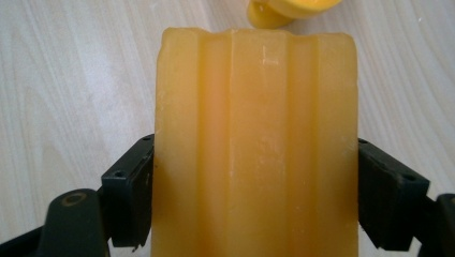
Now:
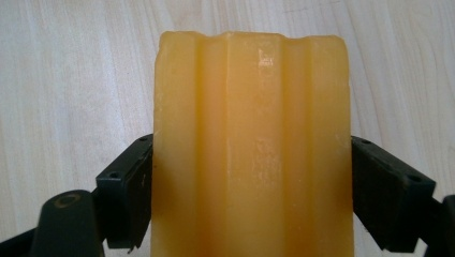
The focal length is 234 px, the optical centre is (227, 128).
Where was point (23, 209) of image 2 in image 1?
[81, 39]
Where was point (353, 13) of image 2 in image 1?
out of view
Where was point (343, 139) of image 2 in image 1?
moved
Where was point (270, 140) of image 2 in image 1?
moved
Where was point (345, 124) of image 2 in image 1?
moved
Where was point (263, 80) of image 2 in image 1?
moved
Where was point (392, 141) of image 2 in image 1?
out of view
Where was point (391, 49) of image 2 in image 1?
out of view
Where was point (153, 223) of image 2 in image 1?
on the gripper
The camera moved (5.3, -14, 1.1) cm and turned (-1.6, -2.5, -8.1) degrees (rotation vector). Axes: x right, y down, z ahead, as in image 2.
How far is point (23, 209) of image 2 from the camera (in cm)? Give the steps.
In image 1: (81, 39)
Lens distortion: small
With the camera's turn undone = (81, 39) rotated by (1.6, 2.5, 8.1) degrees = (107, 15)
Parallax in y = 15 - 209 = -194 px
Pixels from centre = 15 - 128 = -113 px
Depth = (focal length * move down - pixels from centre * move ahead) / parallax = (234 * (-14) - (-113) * 1.1) / (-194) = (-3276 - (-124.3)) / (-194) = -3151.7 / (-194) = 16.2 cm
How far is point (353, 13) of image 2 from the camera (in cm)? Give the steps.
In image 1: out of view, so can't triangulate
Depth: about 17.7 cm
